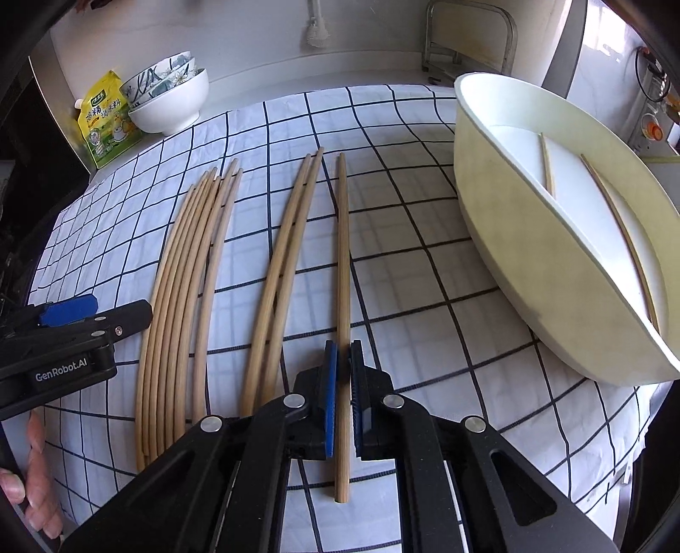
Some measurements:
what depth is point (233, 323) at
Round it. Close to 14 centimetres.
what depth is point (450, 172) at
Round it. Close to 19 centimetres.
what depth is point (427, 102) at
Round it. Close to 23 centimetres.
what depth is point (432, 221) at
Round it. Close to 17 centimetres.
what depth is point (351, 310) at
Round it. Close to 14 centimetres.
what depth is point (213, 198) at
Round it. Close to 19 centimetres.
